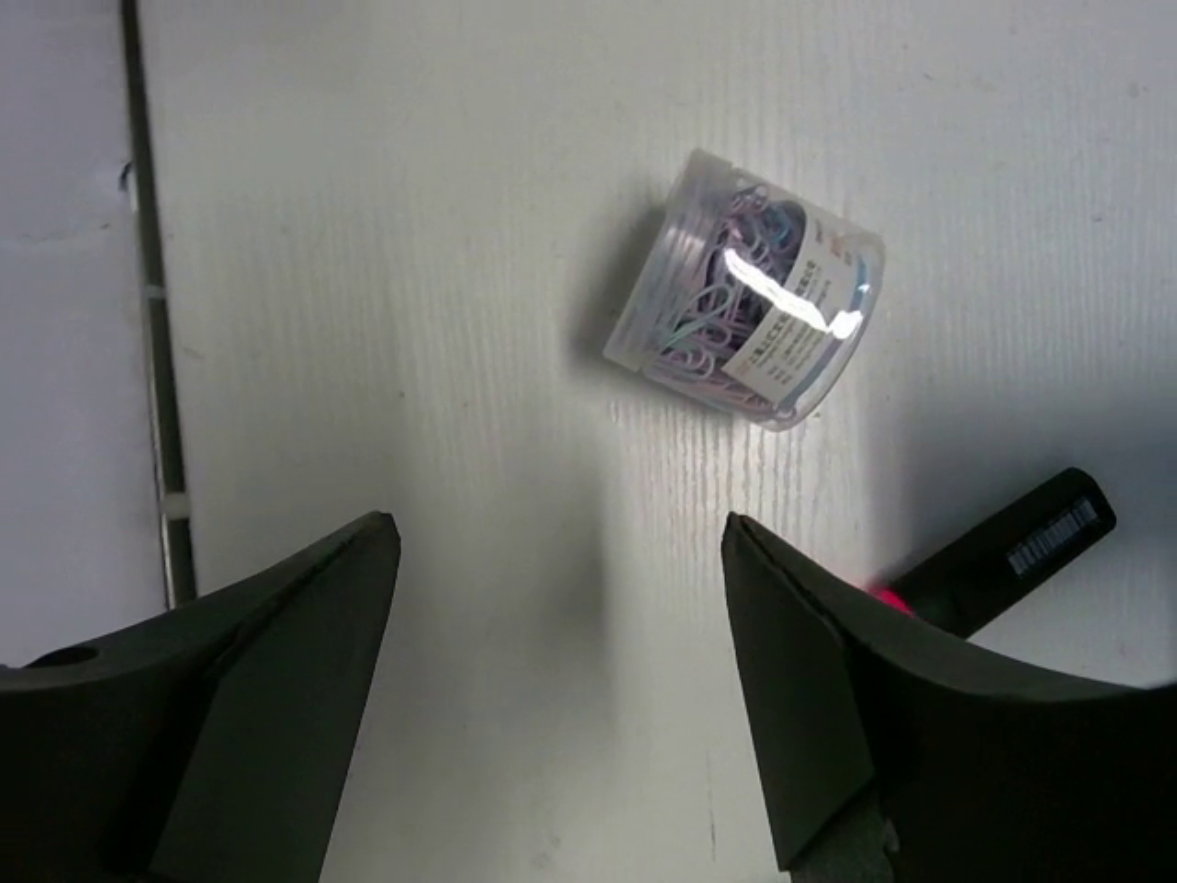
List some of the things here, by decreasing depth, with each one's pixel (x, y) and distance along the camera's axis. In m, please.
- black marker: [995, 565]; 0.219 m
- clear plastic paperclip jar: [751, 298]; 0.168 m

